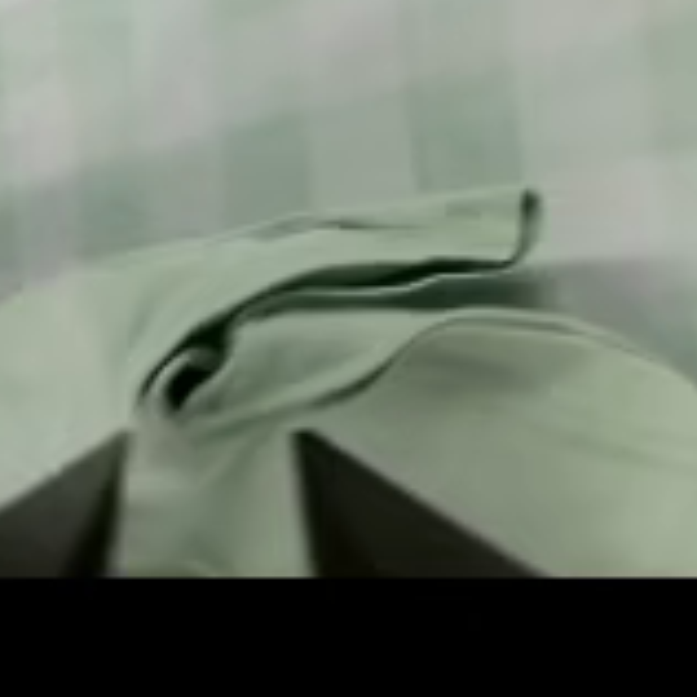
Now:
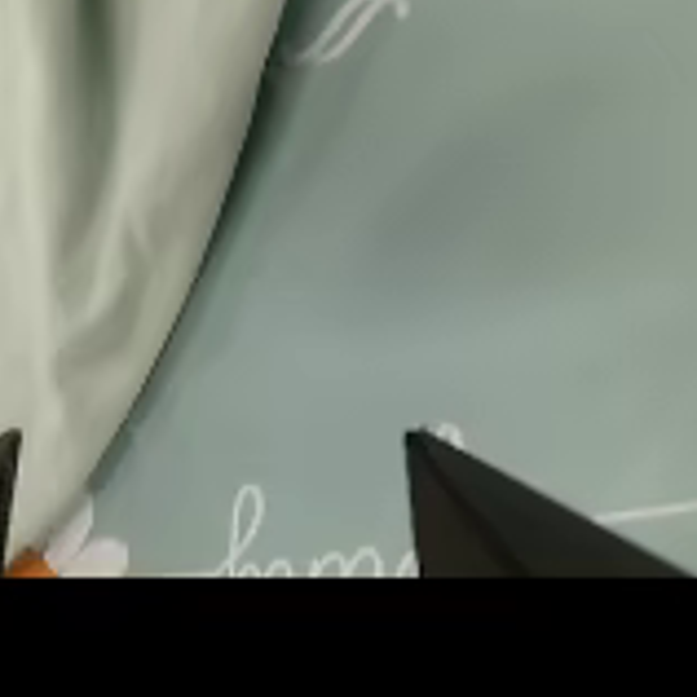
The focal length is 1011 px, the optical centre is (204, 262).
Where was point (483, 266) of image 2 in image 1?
out of view
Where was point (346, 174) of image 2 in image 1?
out of view
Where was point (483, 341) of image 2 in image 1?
out of view
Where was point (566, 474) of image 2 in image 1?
out of view
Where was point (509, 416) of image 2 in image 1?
out of view
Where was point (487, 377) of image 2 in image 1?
out of view
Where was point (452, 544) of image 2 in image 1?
on the gripper
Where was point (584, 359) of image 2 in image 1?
out of view
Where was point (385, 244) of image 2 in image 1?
out of view
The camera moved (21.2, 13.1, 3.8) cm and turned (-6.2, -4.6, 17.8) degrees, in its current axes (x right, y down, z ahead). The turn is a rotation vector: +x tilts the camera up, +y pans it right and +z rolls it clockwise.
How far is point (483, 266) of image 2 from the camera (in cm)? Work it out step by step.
In image 1: out of view, so can't triangulate
Estimated depth ~ 22.0 cm
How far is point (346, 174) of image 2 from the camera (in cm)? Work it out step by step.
In image 1: out of view, so can't triangulate
Estimated depth ~ 23.6 cm
